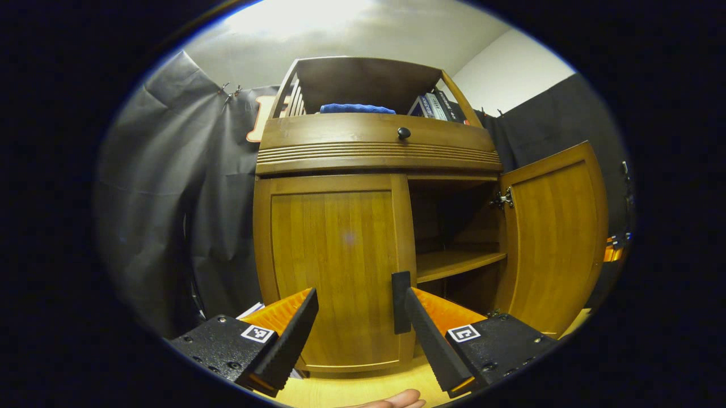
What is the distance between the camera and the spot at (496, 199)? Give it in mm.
It's 362 mm away.
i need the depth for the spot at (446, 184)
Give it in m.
Around 0.375 m.
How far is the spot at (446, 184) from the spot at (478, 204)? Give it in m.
The distance is about 0.168 m.
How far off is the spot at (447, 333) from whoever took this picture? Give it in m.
The spot at (447, 333) sits about 0.064 m away.
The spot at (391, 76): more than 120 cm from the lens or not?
no
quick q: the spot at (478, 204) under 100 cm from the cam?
yes
